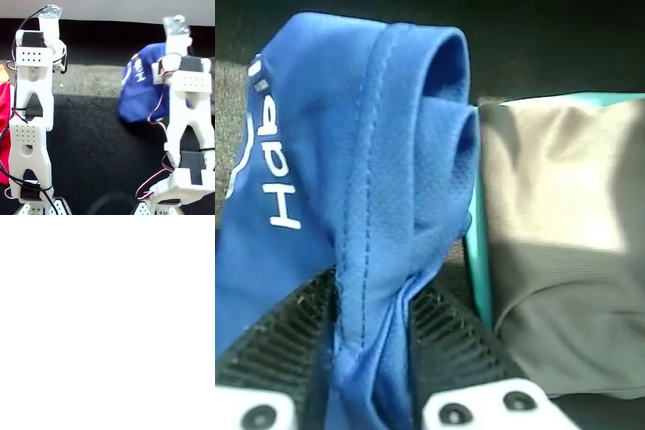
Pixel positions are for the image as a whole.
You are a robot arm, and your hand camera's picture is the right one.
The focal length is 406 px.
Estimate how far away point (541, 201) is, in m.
0.206
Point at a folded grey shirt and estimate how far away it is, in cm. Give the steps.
Position in the image: (566, 269)
Endpoints: (570, 94), (570, 393)
Size in pixels = 393 - 94 = 299 px
Physical size ≈ 15.8 cm
Depth = focal length × physical size / size in pixels = 406 × 15.8 / 299 = 21.5 cm
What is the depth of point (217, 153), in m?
0.247
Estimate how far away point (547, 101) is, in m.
0.227
